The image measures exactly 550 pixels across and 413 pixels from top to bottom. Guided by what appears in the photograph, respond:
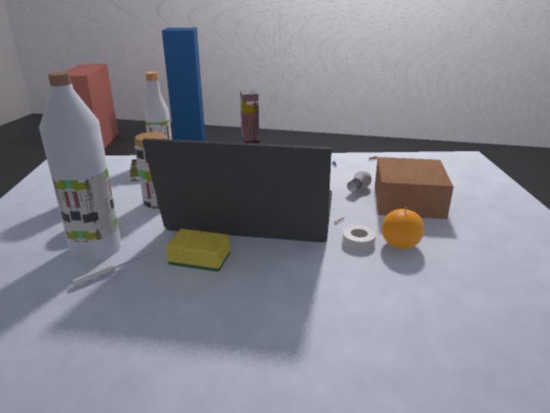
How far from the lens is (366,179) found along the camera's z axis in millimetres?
1029

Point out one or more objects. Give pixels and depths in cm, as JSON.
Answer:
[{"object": "bottle", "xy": [79, 173], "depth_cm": 71.7}, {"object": "screwdriver", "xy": [99, 273], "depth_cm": 74.0}, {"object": "sponge", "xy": [198, 249], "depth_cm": 75.0}, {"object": "box", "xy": [412, 187], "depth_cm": 89.9}]

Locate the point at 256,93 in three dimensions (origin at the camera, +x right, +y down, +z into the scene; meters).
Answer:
(-0.041, -0.252, 1.014)

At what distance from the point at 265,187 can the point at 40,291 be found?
396 mm

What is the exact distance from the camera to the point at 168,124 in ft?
3.808

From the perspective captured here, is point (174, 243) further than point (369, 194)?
No

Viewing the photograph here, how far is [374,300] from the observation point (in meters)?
0.692

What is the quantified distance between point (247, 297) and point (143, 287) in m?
0.169

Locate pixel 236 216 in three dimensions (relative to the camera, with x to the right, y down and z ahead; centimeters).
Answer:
(-7.0, 1.8, 83.2)

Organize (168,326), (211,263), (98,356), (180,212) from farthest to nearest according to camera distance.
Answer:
(180,212) > (211,263) > (168,326) > (98,356)

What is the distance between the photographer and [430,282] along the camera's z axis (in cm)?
73.2

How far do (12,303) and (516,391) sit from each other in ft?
2.317

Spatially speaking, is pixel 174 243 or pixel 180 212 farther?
pixel 180 212

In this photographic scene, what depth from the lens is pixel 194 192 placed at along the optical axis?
811mm

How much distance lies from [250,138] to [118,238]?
39.2 centimetres

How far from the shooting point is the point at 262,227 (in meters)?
0.840

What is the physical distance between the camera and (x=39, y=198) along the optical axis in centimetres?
101.5

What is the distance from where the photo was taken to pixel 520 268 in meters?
0.767
